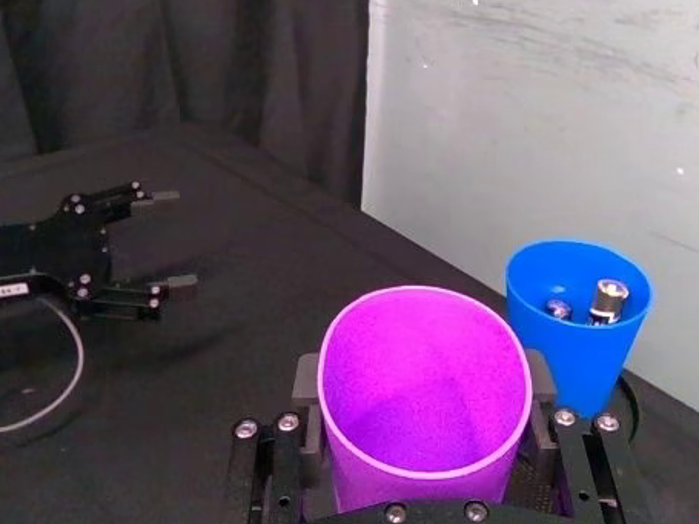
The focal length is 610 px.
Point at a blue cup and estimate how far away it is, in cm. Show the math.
Location: (579, 331)
Edges: (505, 292), (630, 348)
Size in the image = sqrt((630 - 505)^2 + (348 - 292)^2) = 137 px
Actual size: about 5.6 cm
Depth = focal length * actual size / size in the image = 610 * 5.6 / 137 = 24.9 cm
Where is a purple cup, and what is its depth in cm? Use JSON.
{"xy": [423, 400], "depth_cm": 17.3}
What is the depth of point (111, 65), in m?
0.802
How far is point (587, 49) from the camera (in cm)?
73.0
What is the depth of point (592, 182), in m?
0.780
